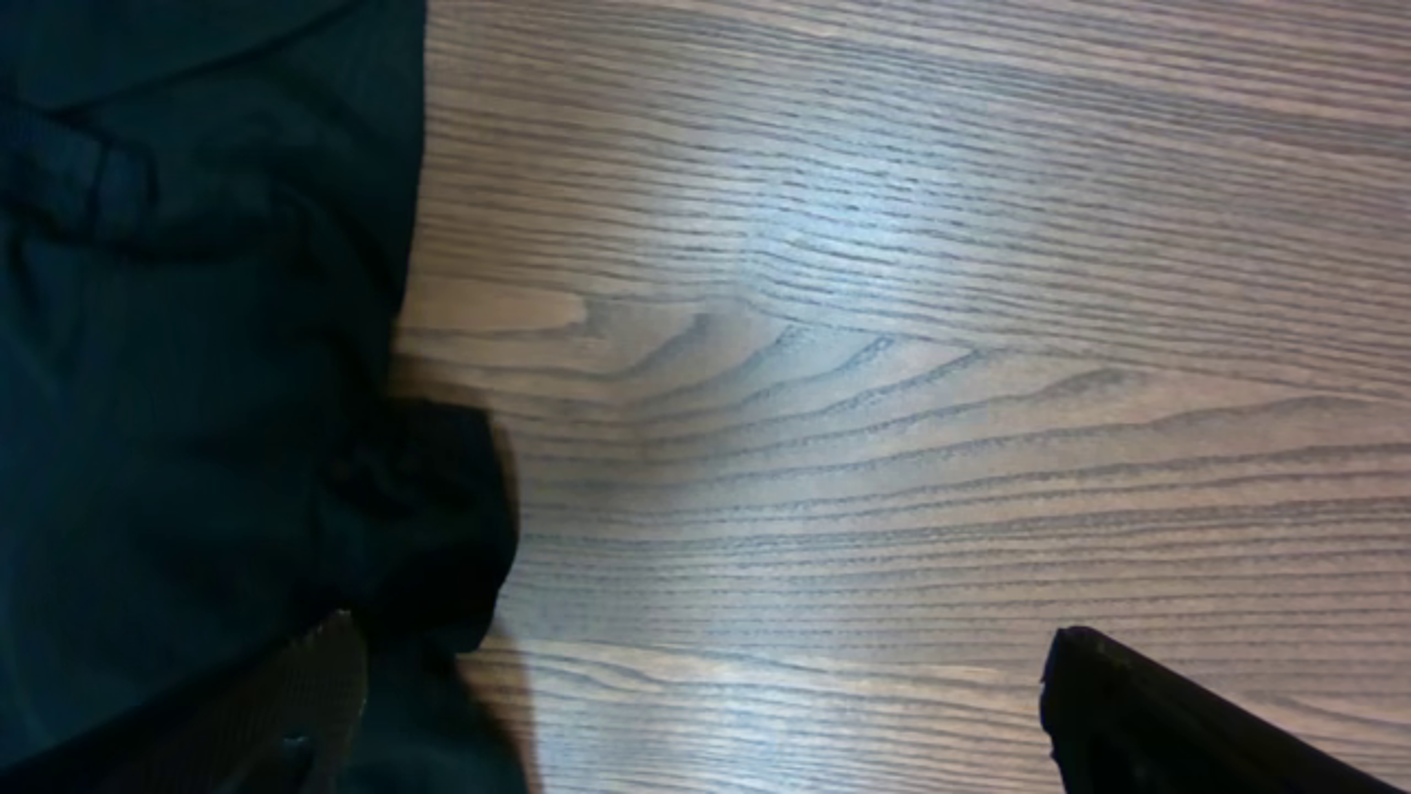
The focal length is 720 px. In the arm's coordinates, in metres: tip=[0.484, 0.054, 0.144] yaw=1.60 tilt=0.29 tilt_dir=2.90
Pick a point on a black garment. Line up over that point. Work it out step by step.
Black garment: at (237, 499)
Spot straight below the gripper: (670, 418)
Offset right in the picture ~ -0.127 m
Offset up in the picture ~ -0.017 m
Picture right, in the arm's axes = (cos(yaw), sin(yaw)) = (cos(1.60), sin(1.60)) = (-0.029, 1.000)
Picture up, in the arm's axes = (-sin(yaw), cos(yaw)) = (-1.000, -0.029)
Move = offset right * picture right + offset up * picture up = -0.127 * (-0.029, 1.000) + (-0.017) * (-1.000, -0.029) = (0.021, -0.127) m
New position = tip + move = (0.484, 0.054) + (0.021, -0.127) = (0.505, -0.073) m
Distance to move = sqrt(0.021**2 + (-0.127)**2) = 0.129 m
Lined up already (within 0.02 m)? 0.129 >= 0.02, so no
